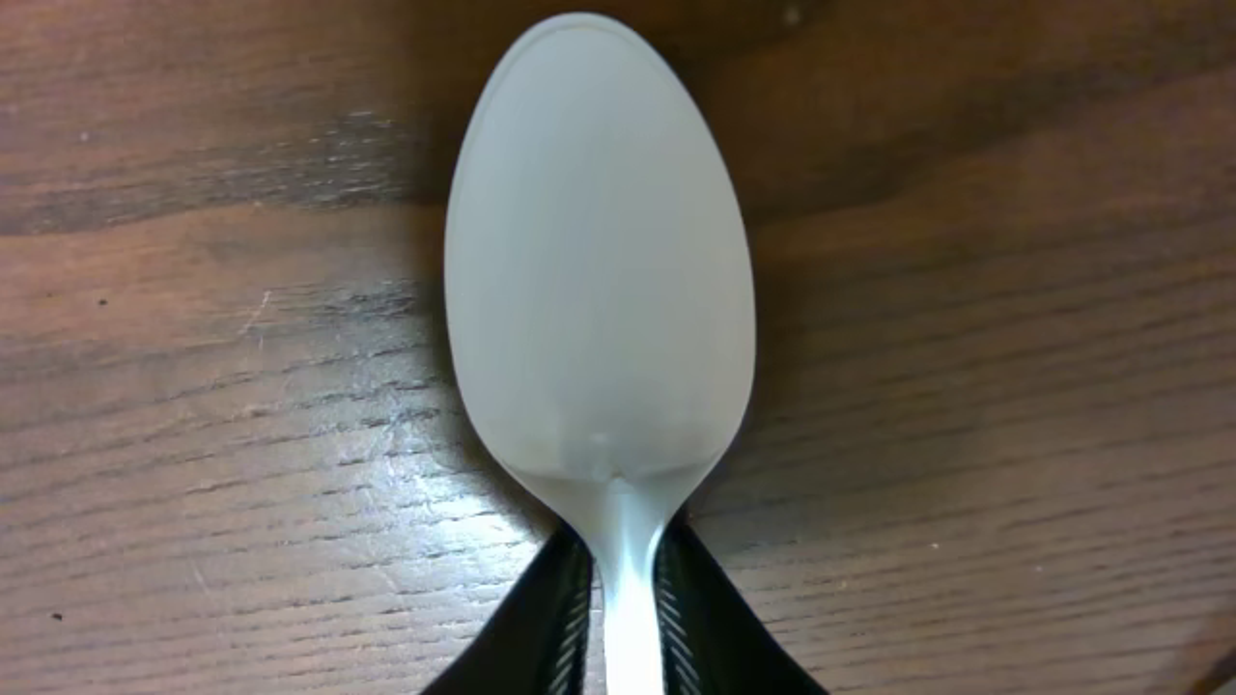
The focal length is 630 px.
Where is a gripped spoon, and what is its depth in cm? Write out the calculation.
Pixel: (601, 251)
Edges: (452, 354), (754, 354)
Span in the image = 754 - 452 = 302 px
True span ≈ 3.7 cm
Distance from the camera = focal length × true span / span in the image = 630 × 3.7 / 302 = 7.7 cm
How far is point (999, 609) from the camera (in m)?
0.098
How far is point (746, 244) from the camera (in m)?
0.072
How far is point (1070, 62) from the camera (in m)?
0.066
